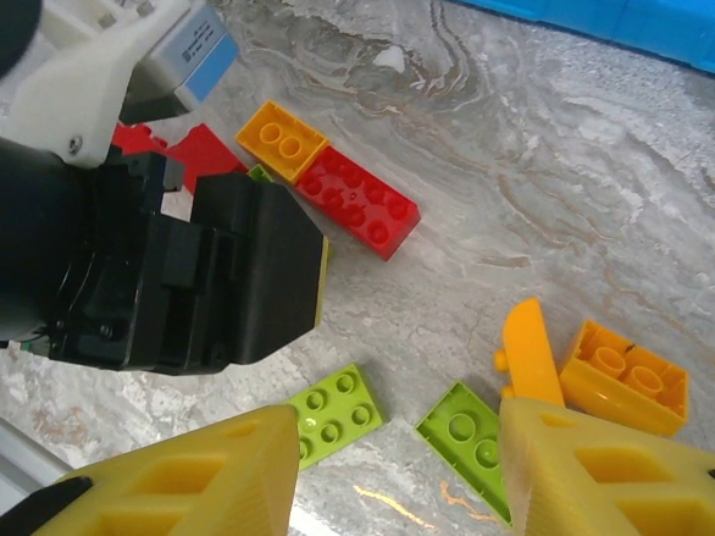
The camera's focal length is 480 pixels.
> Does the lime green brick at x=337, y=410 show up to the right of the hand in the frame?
No
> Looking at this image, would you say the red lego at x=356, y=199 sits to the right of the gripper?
No
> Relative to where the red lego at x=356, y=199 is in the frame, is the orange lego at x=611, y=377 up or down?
Down
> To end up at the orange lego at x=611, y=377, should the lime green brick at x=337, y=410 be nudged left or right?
Right
